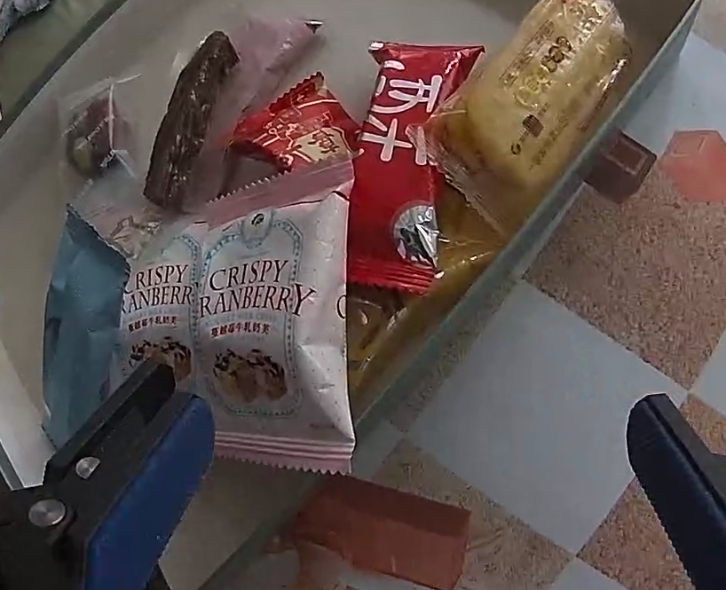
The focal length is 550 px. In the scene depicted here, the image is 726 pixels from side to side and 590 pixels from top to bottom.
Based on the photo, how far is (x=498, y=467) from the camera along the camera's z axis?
6.11 inches

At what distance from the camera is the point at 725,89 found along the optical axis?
16.1 centimetres

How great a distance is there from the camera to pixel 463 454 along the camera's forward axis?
15.9 cm

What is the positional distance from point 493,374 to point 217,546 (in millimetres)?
108

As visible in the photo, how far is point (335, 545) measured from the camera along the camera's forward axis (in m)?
0.161

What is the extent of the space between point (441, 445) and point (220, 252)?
86mm

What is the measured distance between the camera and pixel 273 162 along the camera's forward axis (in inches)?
6.67

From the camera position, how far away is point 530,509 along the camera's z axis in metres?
0.149

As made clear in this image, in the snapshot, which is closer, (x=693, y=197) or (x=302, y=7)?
(x=693, y=197)

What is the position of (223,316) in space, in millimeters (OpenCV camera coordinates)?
(-37, 6, 143)

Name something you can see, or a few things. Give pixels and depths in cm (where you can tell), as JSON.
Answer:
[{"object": "yellow pack", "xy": [548, 75], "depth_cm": 14.5}, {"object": "shallow grey box", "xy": [645, 66]}, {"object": "light blue bar", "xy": [82, 324], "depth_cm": 15.6}]

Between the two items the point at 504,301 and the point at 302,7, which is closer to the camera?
the point at 504,301

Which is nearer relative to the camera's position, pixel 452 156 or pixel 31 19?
pixel 452 156

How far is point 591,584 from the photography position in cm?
13.8

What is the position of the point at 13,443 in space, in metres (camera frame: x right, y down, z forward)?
(-0.132, 0.058, 0.171)

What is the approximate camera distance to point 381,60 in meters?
0.164

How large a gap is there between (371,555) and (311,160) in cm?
12.4

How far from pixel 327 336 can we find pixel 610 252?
94 mm
